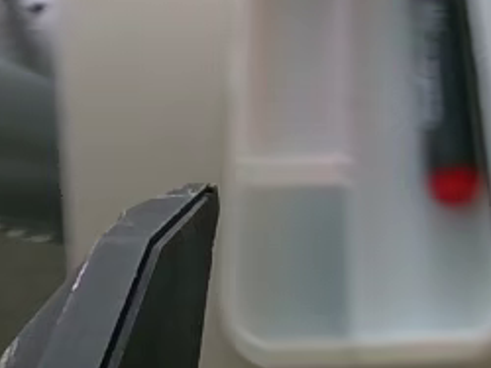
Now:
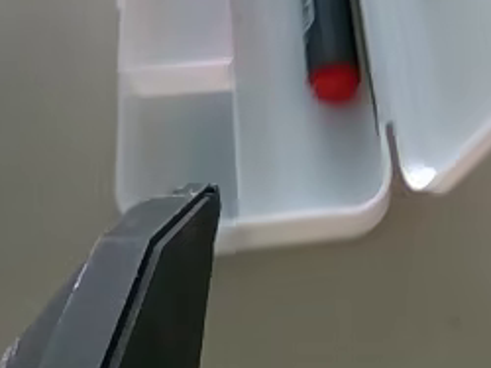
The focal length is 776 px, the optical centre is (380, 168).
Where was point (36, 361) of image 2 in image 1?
on the gripper
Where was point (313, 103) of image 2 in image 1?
[428, 204]
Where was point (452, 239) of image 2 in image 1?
out of view
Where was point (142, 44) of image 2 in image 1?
[252, 128]
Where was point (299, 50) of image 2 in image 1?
[415, 144]
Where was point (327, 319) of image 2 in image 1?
out of view
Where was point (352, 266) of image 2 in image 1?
out of view
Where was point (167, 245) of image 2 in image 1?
on the gripper
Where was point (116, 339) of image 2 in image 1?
on the gripper
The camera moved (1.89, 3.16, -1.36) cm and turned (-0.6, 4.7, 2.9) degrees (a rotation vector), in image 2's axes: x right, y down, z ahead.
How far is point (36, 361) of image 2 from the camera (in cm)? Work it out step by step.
Same point in image 1: it moves with the camera, so can't triangulate
Estimated depth ≈ 8.2 cm
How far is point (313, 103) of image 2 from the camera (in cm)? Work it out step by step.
Same point in image 1: (428, 204)
Lens distortion: small
Corrected for the turn = (428, 204) rotated by (0.6, -4.7, -2.9) degrees = (366, 195)
Parallax in y = 195 − 103 = 92 px
Pixels from centre = 195 − 168 = 27 px
Depth = (focal length × move down − pixels from centre × move ahead) ÷ parallax = (776 × 3.16 − 27 × (-1.36)) ÷ 92 = (2452.16 − (-36.72)) ÷ 92 = 2488.88 ÷ 92 = 27.1 cm
